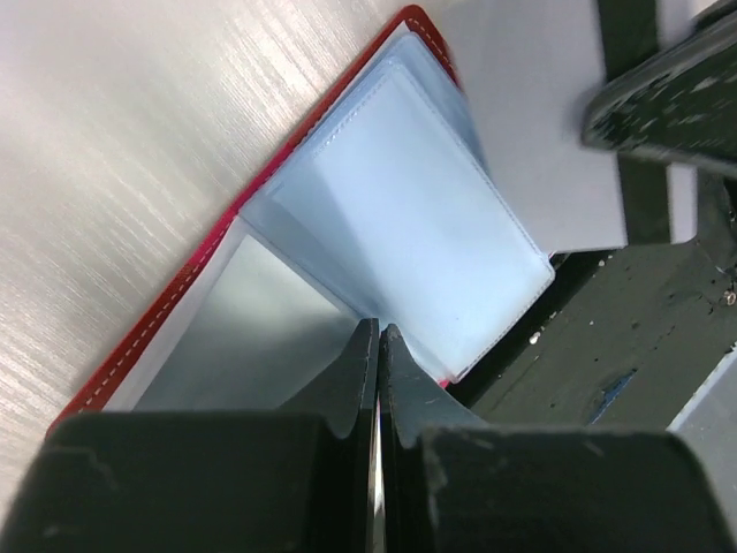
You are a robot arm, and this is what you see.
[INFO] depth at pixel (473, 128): 146 mm.
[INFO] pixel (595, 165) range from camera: 124 mm.
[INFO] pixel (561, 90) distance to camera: 117 mm.
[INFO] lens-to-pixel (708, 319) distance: 234 mm.
